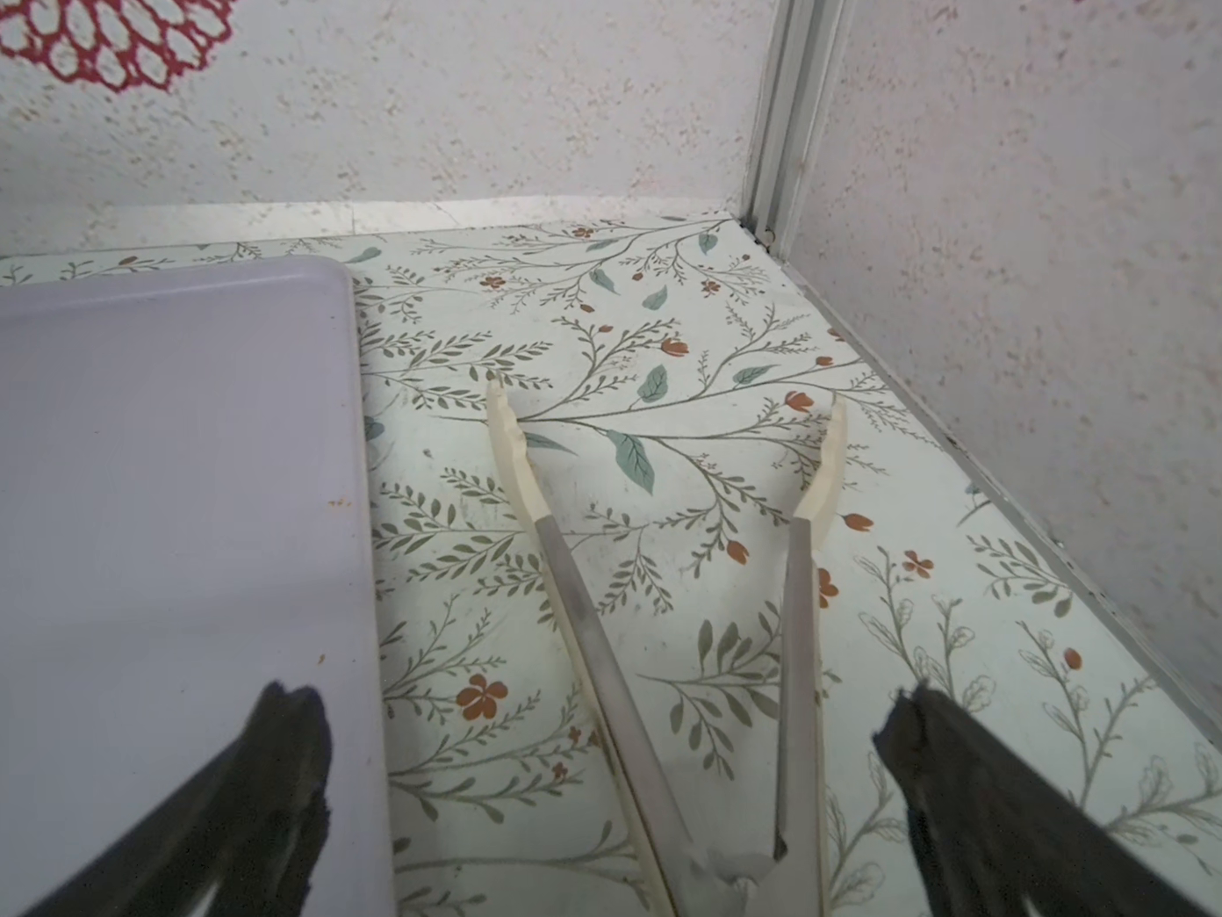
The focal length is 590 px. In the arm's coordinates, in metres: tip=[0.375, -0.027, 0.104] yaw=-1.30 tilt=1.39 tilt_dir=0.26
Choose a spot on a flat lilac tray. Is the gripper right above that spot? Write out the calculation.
Flat lilac tray: at (57, 515)
Where the gripper would land: (604, 911)
Gap right in the image ≈ -0.209 m
Gap up in the image ≈ 0.109 m
Image right, in the arm's axes = (cos(yaw), sin(yaw)) = (cos(-1.30), sin(-1.30)) = (0.267, -0.964)
Image up, in the arm's axes = (-sin(yaw), cos(yaw)) = (0.964, 0.267)
Move = gap right × image right + gap up × image up = -0.209 × (0.267, -0.964) + 0.109 × (0.964, 0.267) = (0.049, 0.231) m
Target = tip + move = (0.375, -0.027) + (0.049, 0.231) = (0.424, 0.204) m
Distance to move = √(0.049² + 0.231²) = 0.236 m
Lined up (within 0.02 m)? 0.236 ≥ 0.02, so no
